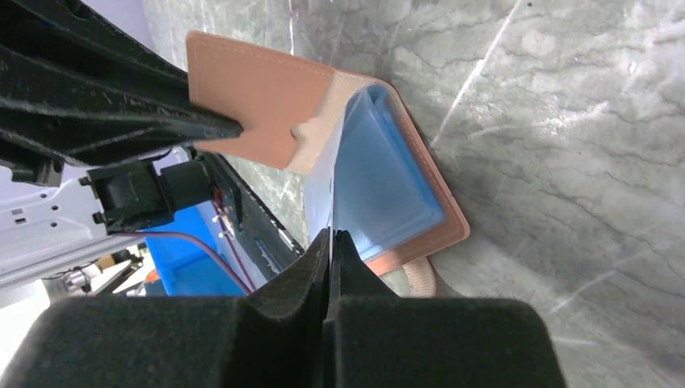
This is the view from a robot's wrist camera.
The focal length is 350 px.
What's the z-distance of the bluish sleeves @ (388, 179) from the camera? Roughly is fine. 15 cm
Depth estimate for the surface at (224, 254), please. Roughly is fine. 65 cm
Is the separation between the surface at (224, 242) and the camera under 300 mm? no
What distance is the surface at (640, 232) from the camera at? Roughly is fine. 10 cm
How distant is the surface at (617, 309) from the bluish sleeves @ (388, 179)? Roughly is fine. 9 cm
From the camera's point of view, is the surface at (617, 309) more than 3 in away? yes
